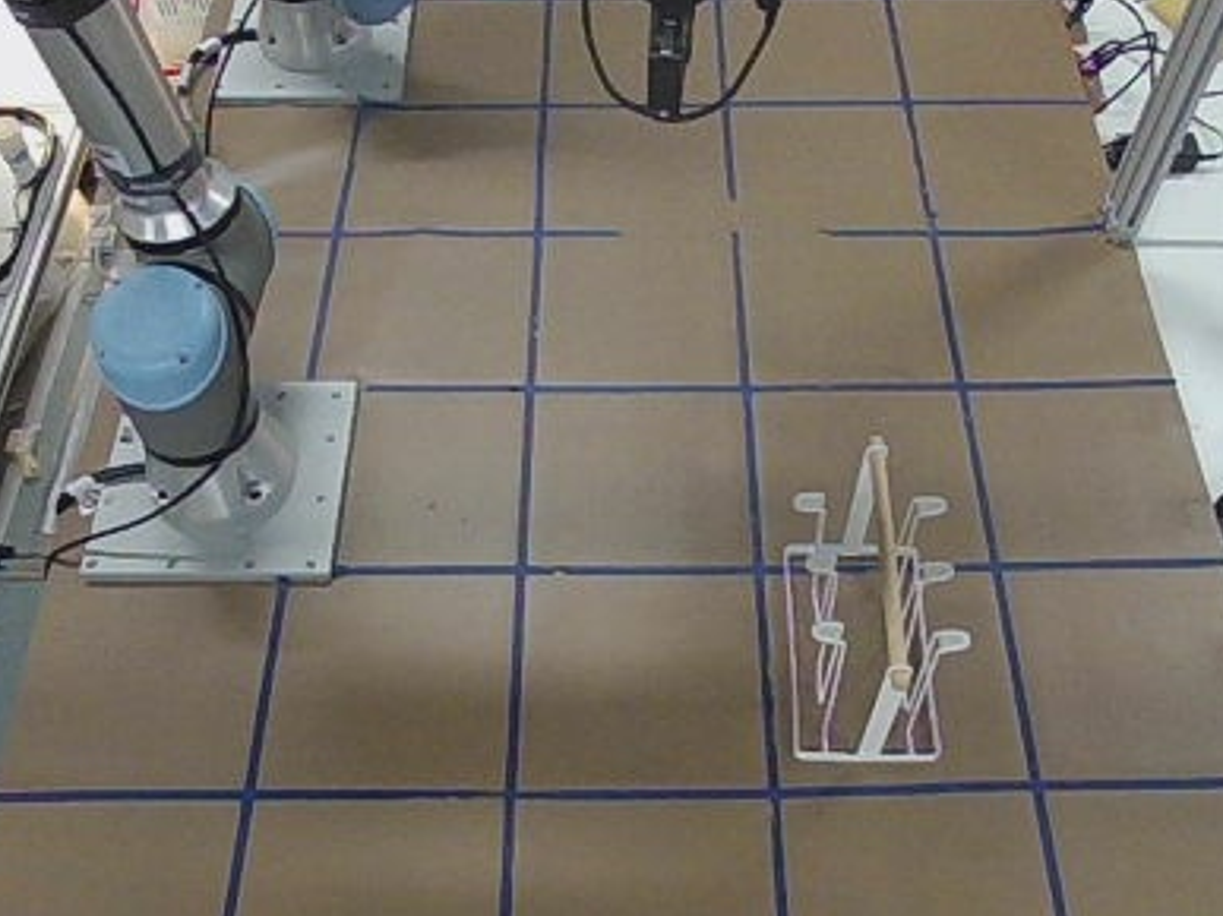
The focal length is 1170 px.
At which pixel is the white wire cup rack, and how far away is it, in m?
(864, 661), 1.112 m
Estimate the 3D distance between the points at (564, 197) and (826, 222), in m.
0.326
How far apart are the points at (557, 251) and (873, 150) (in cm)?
43.8
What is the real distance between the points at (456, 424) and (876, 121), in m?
0.715
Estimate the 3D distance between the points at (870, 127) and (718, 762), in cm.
91.4
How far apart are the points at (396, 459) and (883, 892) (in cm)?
66.9
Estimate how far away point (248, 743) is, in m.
1.088
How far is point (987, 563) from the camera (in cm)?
117.8
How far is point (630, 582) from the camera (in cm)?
117.3
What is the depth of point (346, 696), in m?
1.113
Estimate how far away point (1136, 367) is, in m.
1.302
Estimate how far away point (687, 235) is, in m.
1.415
